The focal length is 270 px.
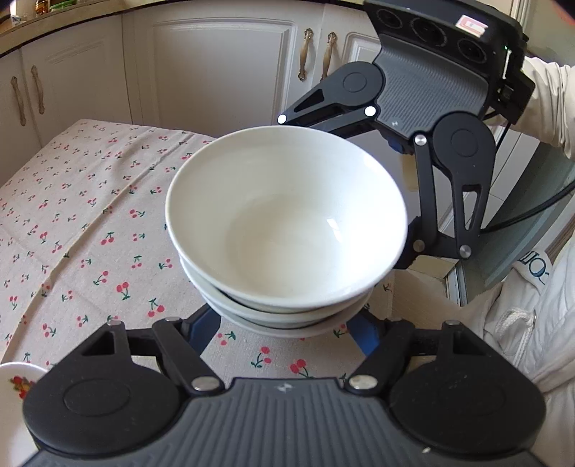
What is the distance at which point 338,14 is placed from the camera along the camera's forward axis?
42.7cm

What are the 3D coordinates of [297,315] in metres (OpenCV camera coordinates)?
(0.005, 0.027, 0.095)

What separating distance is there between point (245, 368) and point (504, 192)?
86.8 cm

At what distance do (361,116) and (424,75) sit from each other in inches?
2.14

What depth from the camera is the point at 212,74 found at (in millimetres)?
629

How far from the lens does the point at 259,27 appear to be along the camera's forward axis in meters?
0.504

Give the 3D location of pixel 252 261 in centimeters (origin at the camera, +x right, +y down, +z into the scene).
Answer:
(-1.8, 1.1, 14.5)

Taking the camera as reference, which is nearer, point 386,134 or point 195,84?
point 386,134

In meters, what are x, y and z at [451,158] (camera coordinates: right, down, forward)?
(0.096, -0.048, 0.128)

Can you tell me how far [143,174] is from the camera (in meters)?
0.287

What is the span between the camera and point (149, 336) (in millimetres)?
86

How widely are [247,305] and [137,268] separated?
0.160 m

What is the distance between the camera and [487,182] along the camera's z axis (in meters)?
0.117

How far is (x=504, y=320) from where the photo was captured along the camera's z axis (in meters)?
0.193

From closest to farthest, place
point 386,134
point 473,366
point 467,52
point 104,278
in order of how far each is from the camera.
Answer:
point 473,366
point 467,52
point 386,134
point 104,278

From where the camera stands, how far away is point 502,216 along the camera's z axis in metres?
0.736

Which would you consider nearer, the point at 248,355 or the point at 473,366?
the point at 473,366

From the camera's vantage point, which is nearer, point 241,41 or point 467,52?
point 467,52

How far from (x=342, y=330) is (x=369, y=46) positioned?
0.597 meters

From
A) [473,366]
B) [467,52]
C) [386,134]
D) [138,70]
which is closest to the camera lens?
[473,366]

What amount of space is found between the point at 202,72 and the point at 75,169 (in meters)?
0.516

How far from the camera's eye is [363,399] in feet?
0.175

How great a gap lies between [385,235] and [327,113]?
4.37 inches
